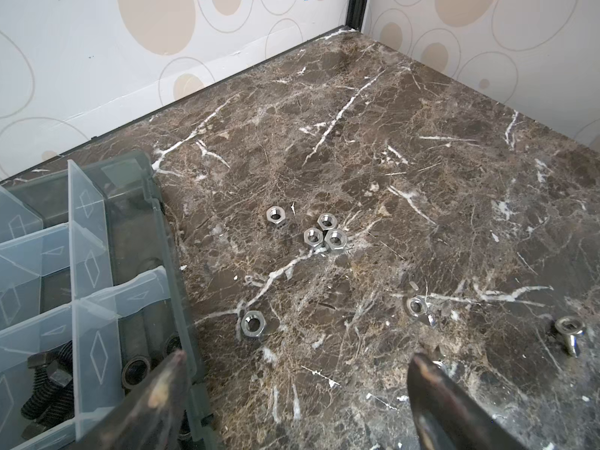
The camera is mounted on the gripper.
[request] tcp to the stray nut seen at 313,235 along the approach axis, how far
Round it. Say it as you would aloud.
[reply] Nineteen centimetres
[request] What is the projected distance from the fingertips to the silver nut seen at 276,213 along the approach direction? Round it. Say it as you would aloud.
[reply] Twenty-one centimetres
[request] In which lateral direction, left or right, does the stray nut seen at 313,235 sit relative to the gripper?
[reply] Right
